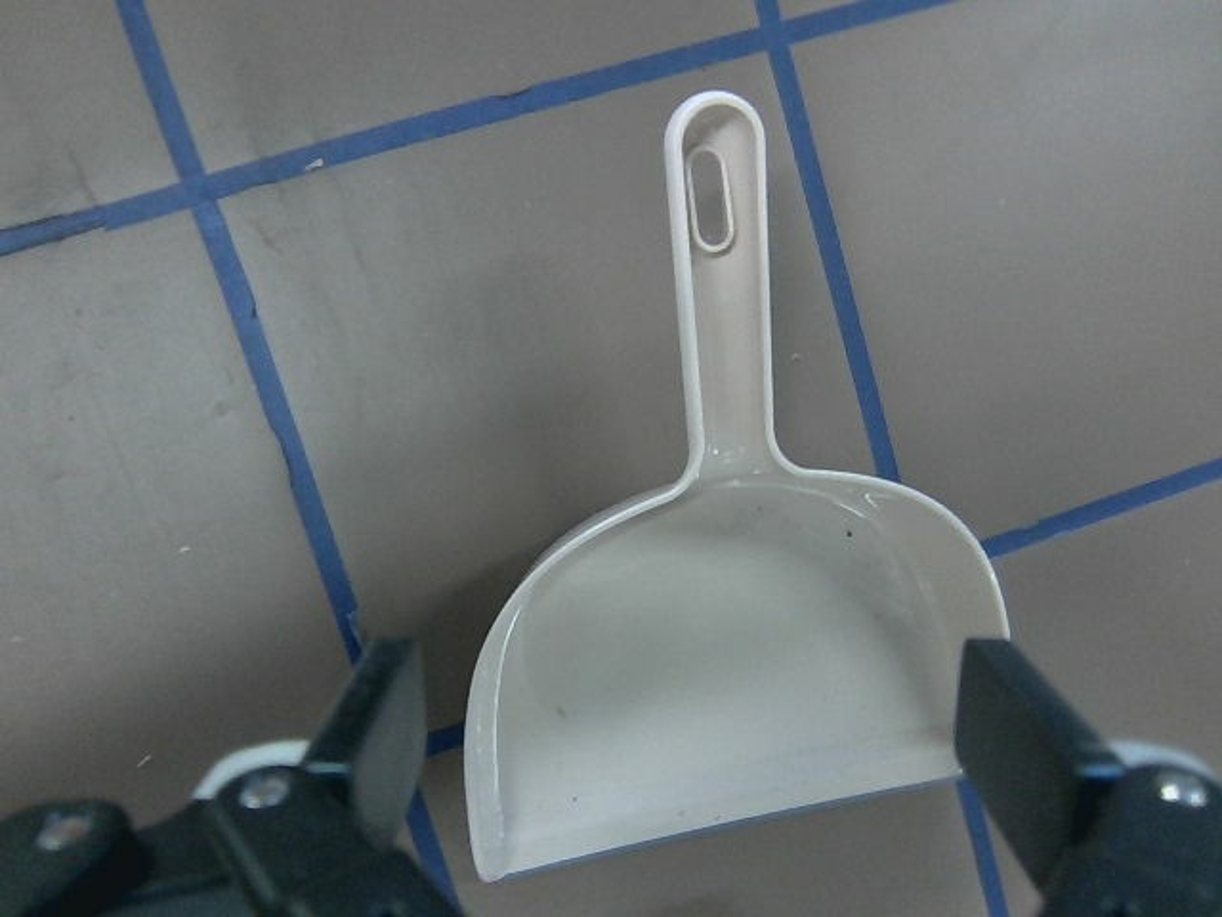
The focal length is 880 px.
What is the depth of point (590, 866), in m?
0.377
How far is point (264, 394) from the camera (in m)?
0.354
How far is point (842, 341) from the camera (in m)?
0.386
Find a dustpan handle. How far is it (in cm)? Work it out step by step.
Pixel: (715, 134)
Opposite edges: (710, 92), (734, 475)
Size in the image = sqrt((734 - 710)^2 + (475 - 92)^2) = 384 px
Physical size ≈ 15.9 cm
Depth = focal length * physical size / size in the image = 880 * 15.9 / 384 = 36.4 cm
